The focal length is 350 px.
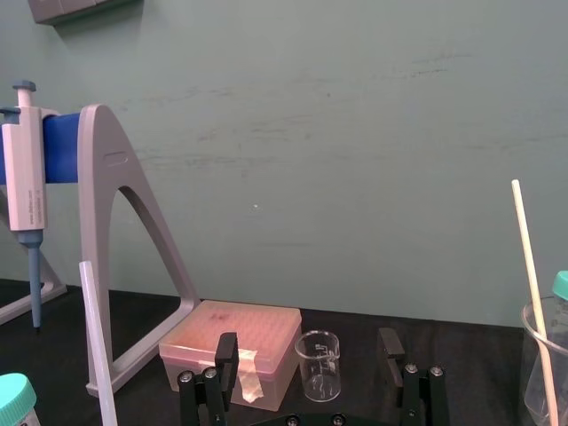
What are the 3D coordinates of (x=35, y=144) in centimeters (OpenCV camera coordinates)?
(-24.7, -7.3, 33.9)

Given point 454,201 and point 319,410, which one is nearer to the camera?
point 319,410

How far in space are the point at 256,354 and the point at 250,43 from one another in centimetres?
55.6

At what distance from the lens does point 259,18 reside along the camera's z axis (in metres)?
0.619

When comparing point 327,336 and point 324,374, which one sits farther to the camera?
point 327,336

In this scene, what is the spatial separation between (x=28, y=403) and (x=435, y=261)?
0.626m

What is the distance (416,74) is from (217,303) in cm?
47.5

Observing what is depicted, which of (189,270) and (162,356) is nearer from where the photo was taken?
(162,356)

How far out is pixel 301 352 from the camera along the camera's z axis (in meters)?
0.309

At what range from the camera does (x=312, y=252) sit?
733 mm

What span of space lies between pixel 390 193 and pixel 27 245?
54.1cm

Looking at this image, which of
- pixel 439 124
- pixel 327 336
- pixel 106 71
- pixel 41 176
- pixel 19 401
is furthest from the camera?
pixel 106 71

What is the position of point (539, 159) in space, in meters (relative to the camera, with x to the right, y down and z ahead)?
(0.398, -0.094, 0.548)

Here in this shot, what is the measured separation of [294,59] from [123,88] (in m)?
0.393

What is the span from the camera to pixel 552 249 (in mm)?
580

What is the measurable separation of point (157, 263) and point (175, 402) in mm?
600

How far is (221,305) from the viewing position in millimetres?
376

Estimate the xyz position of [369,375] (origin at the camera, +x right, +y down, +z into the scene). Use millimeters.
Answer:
(77, 148, 327)

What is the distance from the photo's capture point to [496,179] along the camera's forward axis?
0.577 metres

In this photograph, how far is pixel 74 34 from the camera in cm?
75.3

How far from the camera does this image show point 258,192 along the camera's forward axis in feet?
2.395

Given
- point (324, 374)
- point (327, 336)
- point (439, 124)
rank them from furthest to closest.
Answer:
point (439, 124), point (327, 336), point (324, 374)

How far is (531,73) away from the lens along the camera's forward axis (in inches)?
20.37
